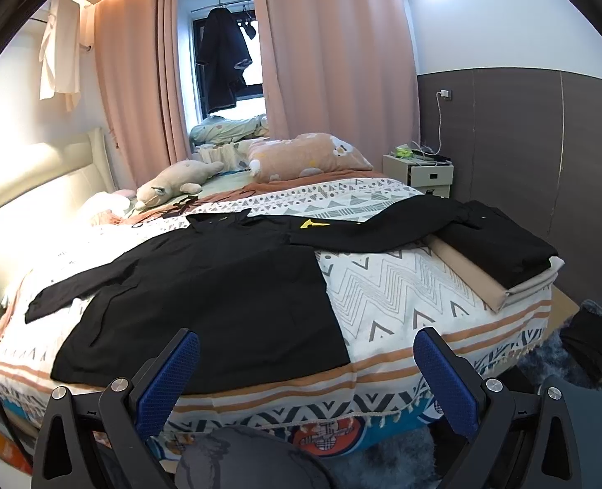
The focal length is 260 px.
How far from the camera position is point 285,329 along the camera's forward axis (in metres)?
0.37

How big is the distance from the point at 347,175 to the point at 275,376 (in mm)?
1075

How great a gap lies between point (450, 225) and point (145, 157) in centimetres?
200.2

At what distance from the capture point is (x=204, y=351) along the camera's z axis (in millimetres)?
343

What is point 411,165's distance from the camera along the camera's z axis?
1.53 m

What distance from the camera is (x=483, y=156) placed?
1341 millimetres

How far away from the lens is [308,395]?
30.2cm

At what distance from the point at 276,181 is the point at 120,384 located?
4.150 feet

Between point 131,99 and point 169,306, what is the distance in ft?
6.11

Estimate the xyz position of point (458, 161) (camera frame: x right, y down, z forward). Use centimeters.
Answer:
(117.0, -63.2, 157.2)

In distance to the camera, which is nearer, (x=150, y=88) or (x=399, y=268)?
(x=399, y=268)

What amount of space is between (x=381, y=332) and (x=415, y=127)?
2.00m

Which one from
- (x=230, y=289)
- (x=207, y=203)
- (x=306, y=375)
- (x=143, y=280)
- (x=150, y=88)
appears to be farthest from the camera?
(x=150, y=88)

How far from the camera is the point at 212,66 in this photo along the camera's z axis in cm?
166.0

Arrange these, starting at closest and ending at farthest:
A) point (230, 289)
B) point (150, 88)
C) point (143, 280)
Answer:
1. point (230, 289)
2. point (143, 280)
3. point (150, 88)

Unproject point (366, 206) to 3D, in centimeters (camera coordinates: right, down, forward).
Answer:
(22.1, -12.9, 83.4)

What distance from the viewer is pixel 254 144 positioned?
4.800 feet

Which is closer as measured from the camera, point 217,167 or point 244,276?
point 244,276

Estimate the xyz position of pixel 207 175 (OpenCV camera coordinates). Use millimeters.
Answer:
(-617, -465, 1574)

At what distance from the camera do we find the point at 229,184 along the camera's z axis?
1.43m

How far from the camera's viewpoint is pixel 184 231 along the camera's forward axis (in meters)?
0.81

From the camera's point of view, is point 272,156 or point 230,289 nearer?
point 230,289

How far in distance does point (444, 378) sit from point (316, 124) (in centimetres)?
191.1
